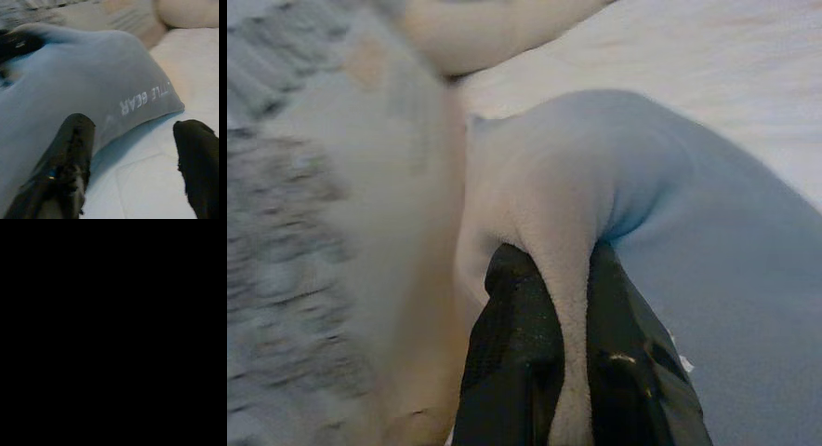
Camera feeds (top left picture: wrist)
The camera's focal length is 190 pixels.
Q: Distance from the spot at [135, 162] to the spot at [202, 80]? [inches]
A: 13.1 inches
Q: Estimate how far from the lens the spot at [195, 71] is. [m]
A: 0.558 metres
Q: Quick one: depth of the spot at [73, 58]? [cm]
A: 27.4 centimetres
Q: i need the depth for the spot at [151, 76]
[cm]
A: 34.7 centimetres
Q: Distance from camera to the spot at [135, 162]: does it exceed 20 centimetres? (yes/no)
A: yes
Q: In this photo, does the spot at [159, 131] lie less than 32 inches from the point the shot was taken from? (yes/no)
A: yes
